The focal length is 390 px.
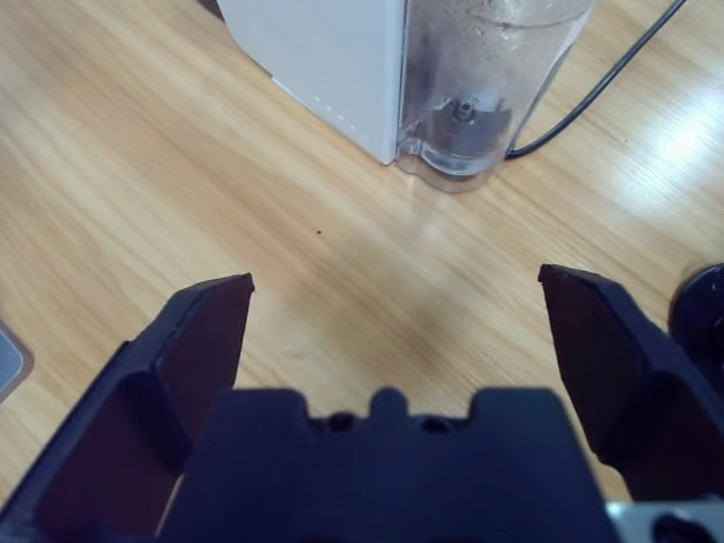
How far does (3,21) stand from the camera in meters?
0.374

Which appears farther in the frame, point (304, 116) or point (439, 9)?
point (304, 116)

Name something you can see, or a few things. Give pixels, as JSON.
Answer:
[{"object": "black cable", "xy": [615, 71]}]

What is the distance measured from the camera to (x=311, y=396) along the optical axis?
261 mm

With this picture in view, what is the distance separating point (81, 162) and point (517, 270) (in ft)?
1.124

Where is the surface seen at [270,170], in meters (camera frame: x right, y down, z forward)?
(-0.070, -0.078, 0.315)

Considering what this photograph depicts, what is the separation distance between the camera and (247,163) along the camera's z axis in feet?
1.043

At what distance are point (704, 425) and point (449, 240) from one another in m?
0.237

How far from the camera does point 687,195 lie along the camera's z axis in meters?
0.296

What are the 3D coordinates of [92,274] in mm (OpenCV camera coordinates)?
(-192, 2, 294)

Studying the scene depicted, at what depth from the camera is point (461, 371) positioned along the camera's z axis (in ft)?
0.859

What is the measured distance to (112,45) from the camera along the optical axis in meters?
0.358

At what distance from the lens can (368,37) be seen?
0.705ft

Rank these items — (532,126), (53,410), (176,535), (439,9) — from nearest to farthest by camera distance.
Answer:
(176,535)
(439,9)
(53,410)
(532,126)

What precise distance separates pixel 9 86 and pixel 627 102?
0.519 meters

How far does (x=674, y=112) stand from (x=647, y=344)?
1.160 feet

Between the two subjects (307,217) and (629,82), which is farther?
(629,82)

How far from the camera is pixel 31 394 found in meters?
0.268
